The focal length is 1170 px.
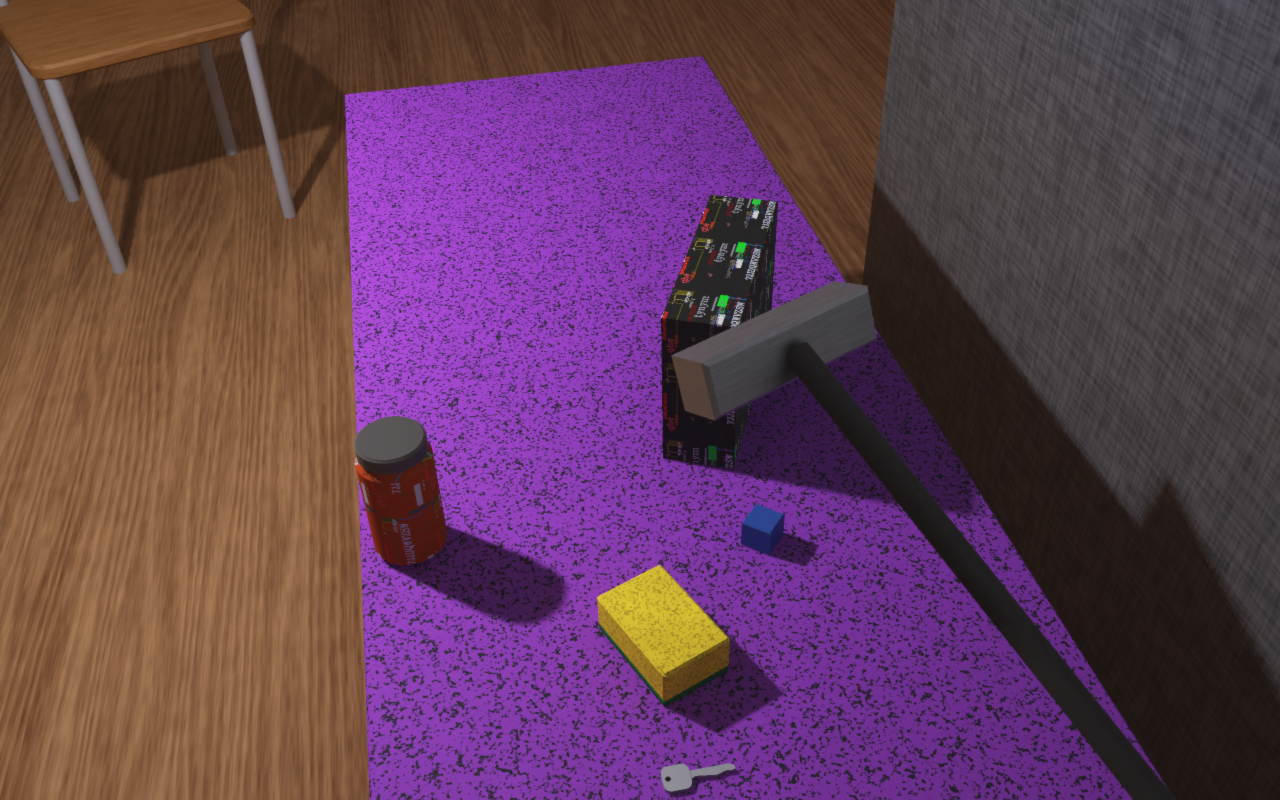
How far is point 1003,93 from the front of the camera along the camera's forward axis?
1485 mm

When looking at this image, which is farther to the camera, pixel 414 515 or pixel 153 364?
pixel 153 364

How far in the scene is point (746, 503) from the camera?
39.57 inches

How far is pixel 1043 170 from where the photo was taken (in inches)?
55.75

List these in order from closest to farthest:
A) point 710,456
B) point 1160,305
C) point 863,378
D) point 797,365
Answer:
1. point 797,365
2. point 710,456
3. point 863,378
4. point 1160,305

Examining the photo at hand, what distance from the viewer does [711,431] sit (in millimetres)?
1017

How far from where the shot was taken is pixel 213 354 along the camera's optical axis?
88.08 inches

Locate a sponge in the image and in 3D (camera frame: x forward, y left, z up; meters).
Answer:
(663,635), at (0.848, -0.017, -0.171)

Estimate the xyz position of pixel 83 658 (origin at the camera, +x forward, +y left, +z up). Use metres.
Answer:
(1.674, 0.799, -0.371)

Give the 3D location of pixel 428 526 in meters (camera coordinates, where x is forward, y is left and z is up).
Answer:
(0.936, 0.170, -0.102)

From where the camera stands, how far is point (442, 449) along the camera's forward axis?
3.506 ft

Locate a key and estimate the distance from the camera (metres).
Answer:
(686, 776), 0.796 metres

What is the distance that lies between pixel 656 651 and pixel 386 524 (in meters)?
0.243

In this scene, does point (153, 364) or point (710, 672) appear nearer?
point (710, 672)

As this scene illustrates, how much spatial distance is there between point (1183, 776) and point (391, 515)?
3.146 ft

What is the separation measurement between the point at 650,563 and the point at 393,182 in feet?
2.381

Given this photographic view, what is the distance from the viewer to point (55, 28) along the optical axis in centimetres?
232.1

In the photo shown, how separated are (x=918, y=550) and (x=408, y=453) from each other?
1.376ft

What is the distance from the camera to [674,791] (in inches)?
31.01
